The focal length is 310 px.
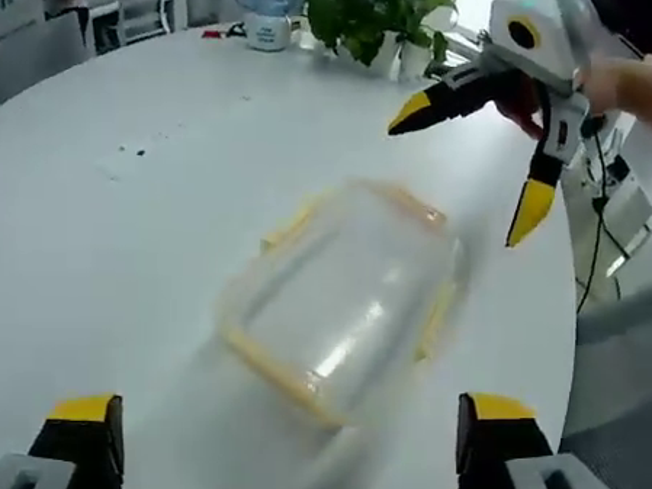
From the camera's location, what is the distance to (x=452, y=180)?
1.367 feet

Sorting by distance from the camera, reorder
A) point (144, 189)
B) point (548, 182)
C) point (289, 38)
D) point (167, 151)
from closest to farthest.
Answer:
point (548, 182)
point (144, 189)
point (167, 151)
point (289, 38)

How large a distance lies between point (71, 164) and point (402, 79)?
2.375 feet

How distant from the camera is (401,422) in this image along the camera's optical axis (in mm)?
195

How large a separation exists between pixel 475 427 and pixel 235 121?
17.30 inches

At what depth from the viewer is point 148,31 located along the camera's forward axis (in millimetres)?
2124

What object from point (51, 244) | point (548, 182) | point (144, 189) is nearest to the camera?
point (548, 182)

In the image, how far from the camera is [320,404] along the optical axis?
0.639 feet

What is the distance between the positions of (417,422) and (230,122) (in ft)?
1.38

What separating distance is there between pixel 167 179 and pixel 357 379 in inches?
11.02

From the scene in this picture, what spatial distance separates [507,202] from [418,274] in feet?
0.85

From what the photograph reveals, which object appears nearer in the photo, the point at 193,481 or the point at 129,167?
the point at 193,481

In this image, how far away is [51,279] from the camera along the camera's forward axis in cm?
19.8

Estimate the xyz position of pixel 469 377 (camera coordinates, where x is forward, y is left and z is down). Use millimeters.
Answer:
(229, -127, 114)

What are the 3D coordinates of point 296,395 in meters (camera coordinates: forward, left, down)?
(0.196, 0.019, 0.105)

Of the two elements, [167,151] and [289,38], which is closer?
[167,151]

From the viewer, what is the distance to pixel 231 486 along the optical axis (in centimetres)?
14.4

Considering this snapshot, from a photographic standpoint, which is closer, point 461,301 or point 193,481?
point 193,481

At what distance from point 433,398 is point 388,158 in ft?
1.02

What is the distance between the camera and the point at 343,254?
28.6cm

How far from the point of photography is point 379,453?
17.8 centimetres

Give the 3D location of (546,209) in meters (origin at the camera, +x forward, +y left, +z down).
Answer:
(0.161, -0.144, -0.024)

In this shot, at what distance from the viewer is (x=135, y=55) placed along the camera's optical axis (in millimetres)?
582
